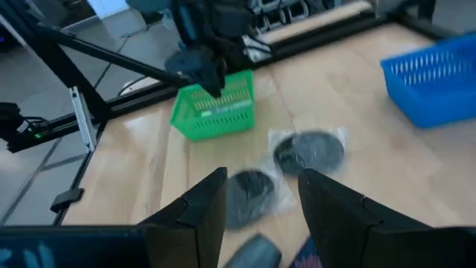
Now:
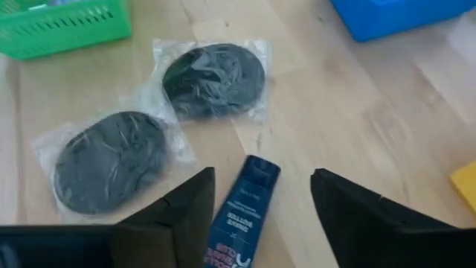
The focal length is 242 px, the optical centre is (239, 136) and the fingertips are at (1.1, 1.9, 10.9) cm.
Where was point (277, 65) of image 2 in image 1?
[353, 144]
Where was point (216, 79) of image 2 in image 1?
[308, 152]
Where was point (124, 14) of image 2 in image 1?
[253, 115]
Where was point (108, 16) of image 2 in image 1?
[245, 116]
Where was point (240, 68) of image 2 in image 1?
[325, 145]
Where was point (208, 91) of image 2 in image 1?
[303, 159]
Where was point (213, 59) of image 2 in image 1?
[306, 140]
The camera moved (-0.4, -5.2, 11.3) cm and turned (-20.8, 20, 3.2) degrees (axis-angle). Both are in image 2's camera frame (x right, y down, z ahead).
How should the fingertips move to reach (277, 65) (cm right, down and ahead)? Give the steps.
Same point in image 1: (353, 144)
Lens distortion: small
Corrected for the turn = (353, 144) rotated by (20.8, -20, -3.2) degrees = (262, 52)
Parallax in x = 262 - 277 = -15 px
Pixels from centre = 262 - 239 = 23 px
Depth = (focal length × move right - pixels from centre × move ahead) / parallax = (242 × (-0.4) - 23 × 11.3) / (-15) = (-96.8 - 259.9) / (-15) = -356.7 / (-15) = 23.8 cm
Right of the camera = (x - centre x) × depth / focal length = (277 - 239) × 23.8 / 242 = 3.7 cm
Down from the camera = (y - centre y) × depth / focal length = (65 - 136) × 23.8 / 242 = -7.0 cm
Offset = (right, down, depth) - fingertips = (3.7, -7.0, 23.8) - (1.1, 1.9, 10.9) = (2.6, -8.9, 12.9) cm
Between the fingers? no
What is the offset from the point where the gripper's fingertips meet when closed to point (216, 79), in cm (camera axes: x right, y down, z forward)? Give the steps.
Same point in image 1: (308, 152)
Lens distortion: small
Corrected for the turn = (308, 152) rotated by (20.8, -20, -3.2) degrees = (220, 61)
Parallax in y = 61 - 79 = -18 px
Pixels from centre = 61 - 136 = -75 px
Depth = (focal length × move down - pixels from centre × move ahead) / parallax = (242 × (-5.2) - (-75) × 11.3) / (-18) = (-1258.4 - (-847.5)) / (-18) = -410.9 / (-18) = 22.8 cm
Right of the camera = (x - centre x) × depth / focal length = (216 - 239) × 22.8 / 242 = -2.2 cm
Down from the camera = (y - centre y) × depth / focal length = (79 - 136) × 22.8 / 242 = -5.4 cm
Offset = (right, down, depth) - fingertips = (-2.2, -5.4, 22.8) - (1.1, 1.9, 10.9) = (-3.3, -7.3, 11.9) cm
Between the fingers? no
